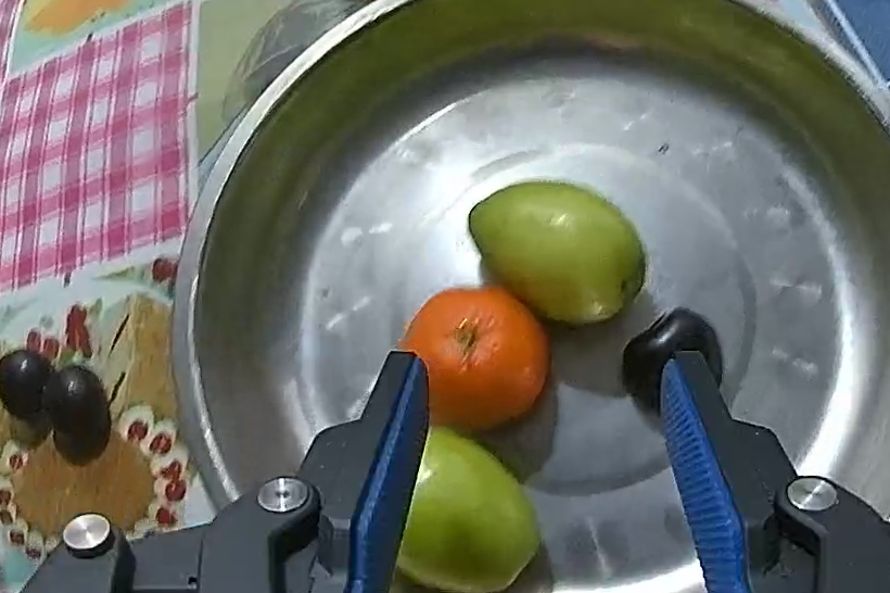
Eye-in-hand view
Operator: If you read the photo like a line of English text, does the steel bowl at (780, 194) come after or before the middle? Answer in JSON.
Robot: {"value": "after"}
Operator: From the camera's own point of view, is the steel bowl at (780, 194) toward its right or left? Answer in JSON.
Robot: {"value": "right"}
